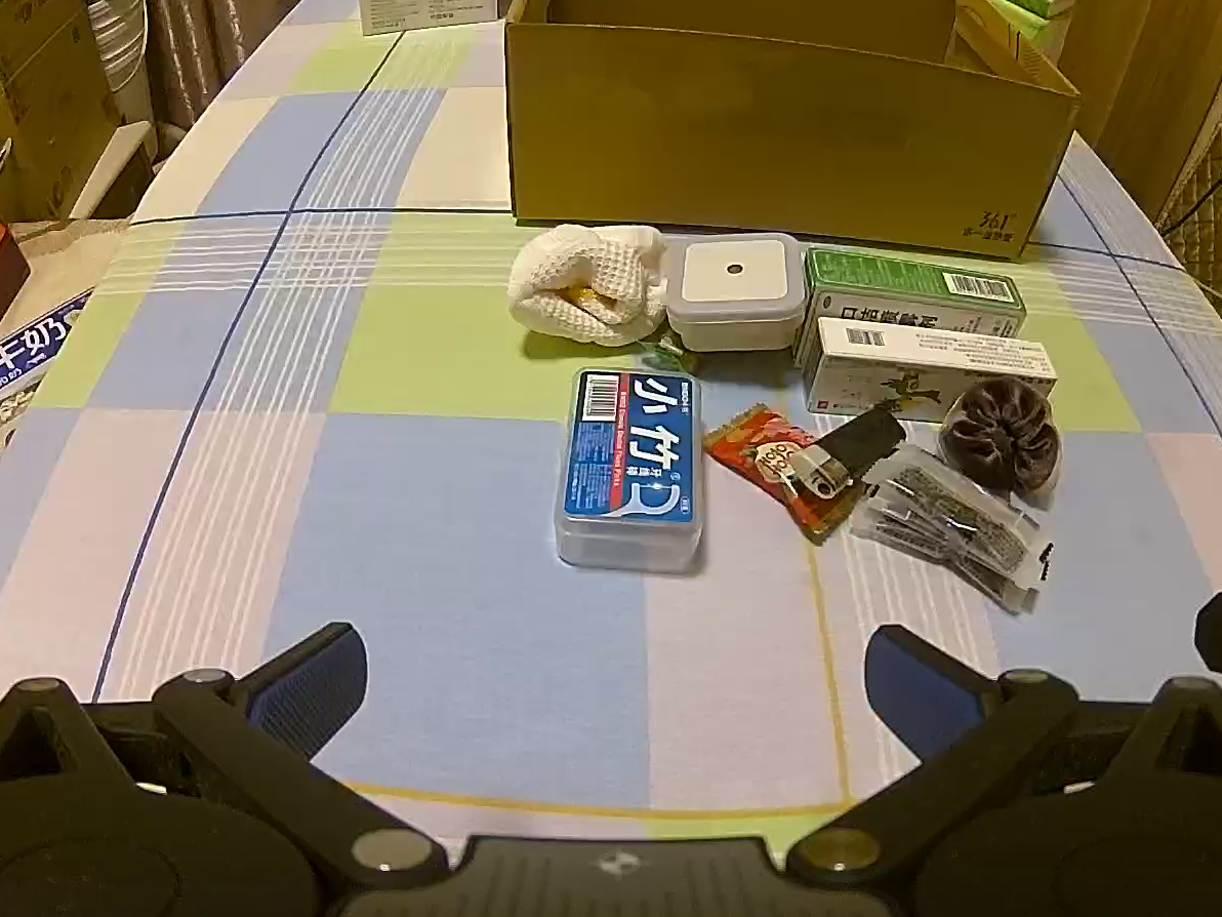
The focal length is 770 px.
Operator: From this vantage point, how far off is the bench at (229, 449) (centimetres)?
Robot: 33 centimetres
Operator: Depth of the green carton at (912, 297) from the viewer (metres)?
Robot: 0.34 metres
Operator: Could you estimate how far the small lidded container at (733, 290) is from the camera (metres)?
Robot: 0.34 metres
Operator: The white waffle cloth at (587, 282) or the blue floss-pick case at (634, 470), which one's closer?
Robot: the blue floss-pick case
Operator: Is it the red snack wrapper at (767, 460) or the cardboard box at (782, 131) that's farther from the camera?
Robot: the cardboard box
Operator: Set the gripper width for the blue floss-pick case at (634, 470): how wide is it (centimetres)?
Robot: 5 centimetres
